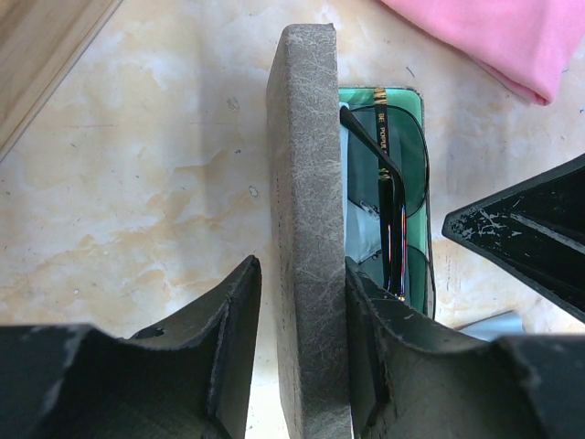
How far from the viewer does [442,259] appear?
21.6 centimetres

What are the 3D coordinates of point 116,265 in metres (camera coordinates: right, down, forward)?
(-0.092, 0.023, 0.181)

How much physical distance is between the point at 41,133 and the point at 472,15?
23.4 cm

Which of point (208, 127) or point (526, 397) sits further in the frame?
point (208, 127)

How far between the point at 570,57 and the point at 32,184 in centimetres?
31.0

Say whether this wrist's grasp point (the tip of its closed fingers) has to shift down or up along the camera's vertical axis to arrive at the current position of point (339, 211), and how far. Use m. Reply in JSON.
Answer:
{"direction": "up", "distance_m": 0.022}

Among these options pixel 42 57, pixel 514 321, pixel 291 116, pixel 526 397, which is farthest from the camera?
pixel 514 321

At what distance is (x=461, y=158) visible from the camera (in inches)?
8.52

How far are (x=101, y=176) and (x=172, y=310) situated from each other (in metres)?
0.077

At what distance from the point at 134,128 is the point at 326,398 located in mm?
154

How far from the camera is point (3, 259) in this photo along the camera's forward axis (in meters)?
0.171

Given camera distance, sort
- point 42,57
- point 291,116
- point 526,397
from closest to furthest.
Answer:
point 526,397, point 291,116, point 42,57

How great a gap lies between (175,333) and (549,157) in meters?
0.253

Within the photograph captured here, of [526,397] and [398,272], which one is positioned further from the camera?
[398,272]

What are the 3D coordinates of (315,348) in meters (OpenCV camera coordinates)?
(0.006, 0.041, 0.114)

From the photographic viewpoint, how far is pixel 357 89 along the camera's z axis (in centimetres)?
18.3

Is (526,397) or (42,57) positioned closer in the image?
(526,397)

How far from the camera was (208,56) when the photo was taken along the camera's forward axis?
0.187 meters

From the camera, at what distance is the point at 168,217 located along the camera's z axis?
0.607 feet

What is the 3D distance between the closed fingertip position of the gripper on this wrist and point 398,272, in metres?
0.059

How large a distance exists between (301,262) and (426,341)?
54mm

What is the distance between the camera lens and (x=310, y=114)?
0.369 ft

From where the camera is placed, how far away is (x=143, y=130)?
18.2 cm

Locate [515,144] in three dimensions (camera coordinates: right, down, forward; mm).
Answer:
(138, -48, 224)

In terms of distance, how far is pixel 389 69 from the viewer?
0.676 feet

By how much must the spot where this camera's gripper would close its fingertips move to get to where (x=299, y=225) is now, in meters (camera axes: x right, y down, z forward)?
(0.000, -0.017, -0.036)

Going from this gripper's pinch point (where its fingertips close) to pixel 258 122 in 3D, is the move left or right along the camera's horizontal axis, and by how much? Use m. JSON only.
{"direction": "left", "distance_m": 0.022}
